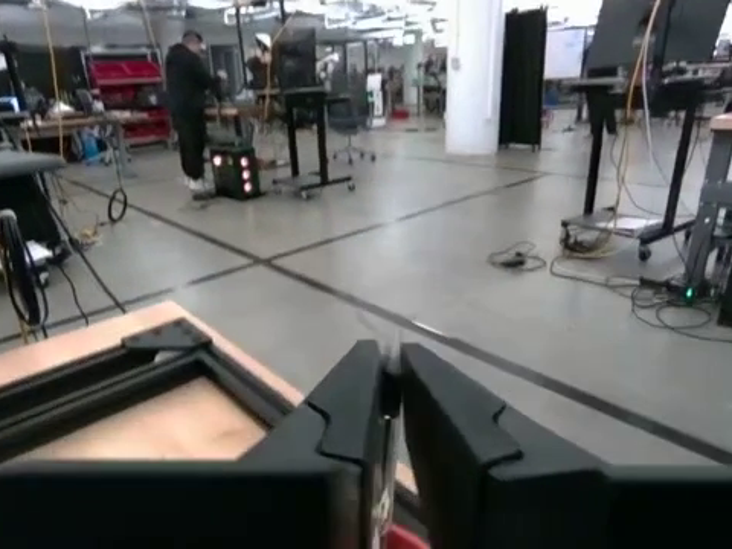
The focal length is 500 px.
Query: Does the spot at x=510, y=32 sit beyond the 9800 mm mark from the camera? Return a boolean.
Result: False
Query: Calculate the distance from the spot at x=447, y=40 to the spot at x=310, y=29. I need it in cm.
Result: About 200.1 cm apart.
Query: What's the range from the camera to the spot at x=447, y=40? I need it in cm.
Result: The camera is 586.0 cm from the spot at x=447, y=40.
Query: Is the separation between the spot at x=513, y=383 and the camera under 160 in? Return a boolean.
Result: True
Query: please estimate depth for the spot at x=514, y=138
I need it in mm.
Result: 6327 mm, roughly.
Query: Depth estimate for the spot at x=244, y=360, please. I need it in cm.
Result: Estimated at 42.2 cm.
